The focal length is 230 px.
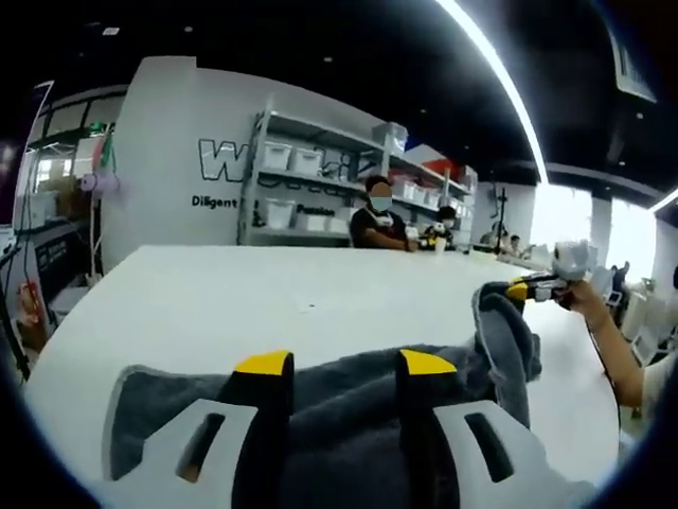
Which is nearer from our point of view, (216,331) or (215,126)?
(216,331)

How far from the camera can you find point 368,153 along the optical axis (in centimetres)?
292.9

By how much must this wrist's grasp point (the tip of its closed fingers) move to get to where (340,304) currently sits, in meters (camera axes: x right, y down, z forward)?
(-0.003, 0.051, 0.320)

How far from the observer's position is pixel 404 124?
3427 mm

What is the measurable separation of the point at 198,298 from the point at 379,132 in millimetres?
3116

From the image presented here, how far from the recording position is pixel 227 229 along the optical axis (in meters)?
2.309

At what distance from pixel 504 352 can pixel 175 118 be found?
287.8 cm

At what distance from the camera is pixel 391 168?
3477 millimetres

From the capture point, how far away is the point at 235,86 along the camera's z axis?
187.8 centimetres

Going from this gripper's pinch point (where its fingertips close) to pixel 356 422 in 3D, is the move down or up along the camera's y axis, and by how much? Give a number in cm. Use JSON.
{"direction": "down", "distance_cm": 9.2}

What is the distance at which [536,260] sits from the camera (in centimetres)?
250.6

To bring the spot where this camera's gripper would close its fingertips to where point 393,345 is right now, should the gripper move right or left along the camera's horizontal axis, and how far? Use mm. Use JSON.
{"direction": "right", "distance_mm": 78}

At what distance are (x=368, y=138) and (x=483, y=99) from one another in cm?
194.9

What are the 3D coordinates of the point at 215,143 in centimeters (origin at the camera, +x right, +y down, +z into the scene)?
(-141.4, -122.1, 198.0)

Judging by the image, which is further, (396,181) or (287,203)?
(396,181)

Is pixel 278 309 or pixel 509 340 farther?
pixel 278 309

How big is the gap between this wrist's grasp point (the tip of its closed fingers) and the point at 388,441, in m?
0.114

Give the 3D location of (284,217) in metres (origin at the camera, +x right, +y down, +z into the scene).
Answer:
(-0.602, -0.370, 2.231)

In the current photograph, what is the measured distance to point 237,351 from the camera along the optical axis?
0.240 m

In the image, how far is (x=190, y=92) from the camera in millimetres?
1545

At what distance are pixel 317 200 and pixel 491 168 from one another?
190.18 inches

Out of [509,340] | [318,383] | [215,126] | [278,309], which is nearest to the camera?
[318,383]

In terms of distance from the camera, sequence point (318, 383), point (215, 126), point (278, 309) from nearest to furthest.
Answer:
point (318, 383)
point (278, 309)
point (215, 126)

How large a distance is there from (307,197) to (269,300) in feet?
8.397

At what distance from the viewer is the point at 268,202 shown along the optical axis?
6.863 feet

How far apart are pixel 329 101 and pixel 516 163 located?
4612 millimetres

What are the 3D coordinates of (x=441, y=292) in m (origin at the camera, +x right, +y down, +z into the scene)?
(0.287, 0.111, 0.610)
